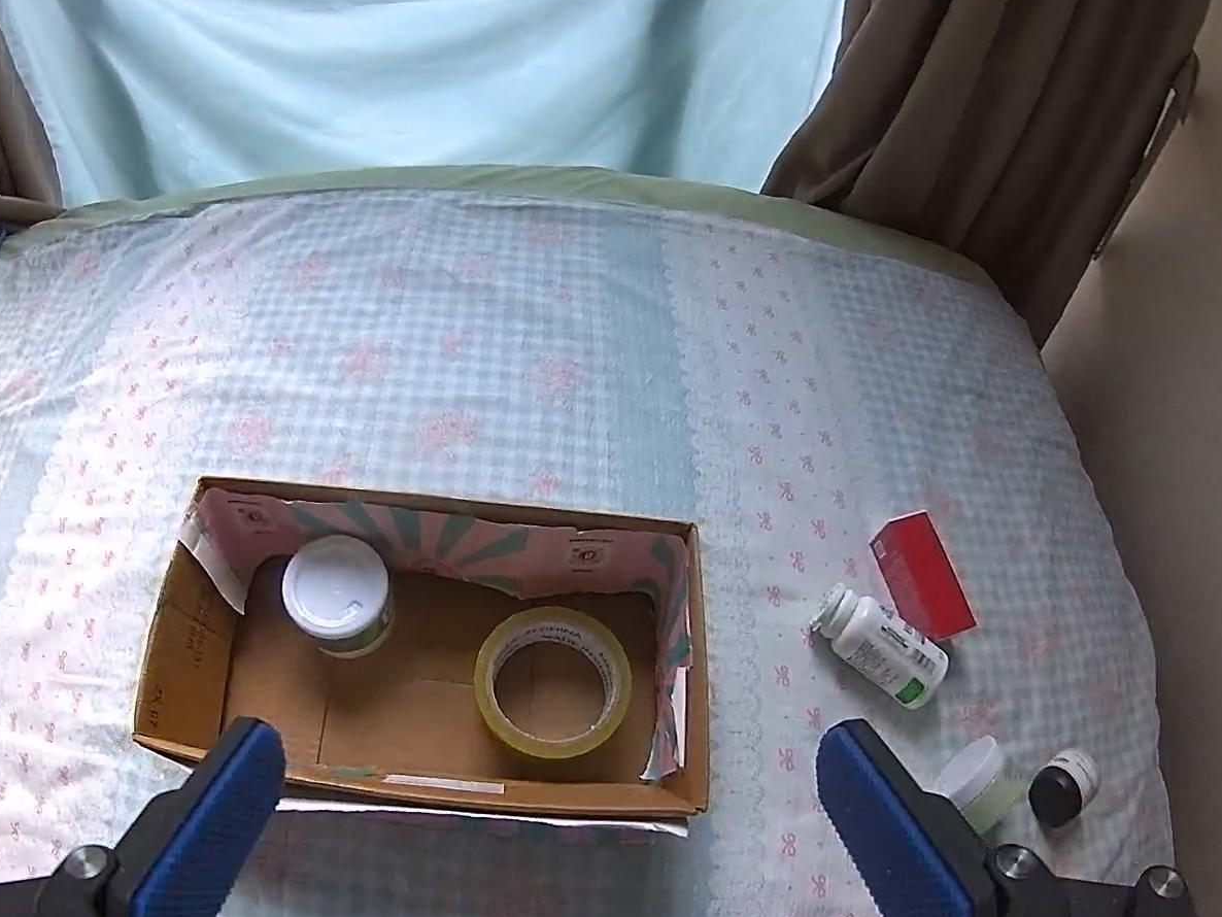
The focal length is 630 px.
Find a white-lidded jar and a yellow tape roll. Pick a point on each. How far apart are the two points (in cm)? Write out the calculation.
White-lidded jar: at (335, 591), depth ≈ 37.3 cm
Yellow tape roll: at (553, 682), depth ≈ 40.8 cm
Gap across the image ≈ 14.8 cm
Depth gap = 40.8 − 37.3 = 3.5 cm
Straight-line distance = √(gap across the image² + depth gap²) = √(14.8² + 3.5²) = 15.2 cm
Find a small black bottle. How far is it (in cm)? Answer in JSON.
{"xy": [1063, 785], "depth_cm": 33.1}
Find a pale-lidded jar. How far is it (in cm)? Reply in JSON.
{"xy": [979, 780], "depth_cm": 32.7}
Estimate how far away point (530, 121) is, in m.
0.793
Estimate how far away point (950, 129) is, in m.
0.520
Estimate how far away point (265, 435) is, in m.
0.483
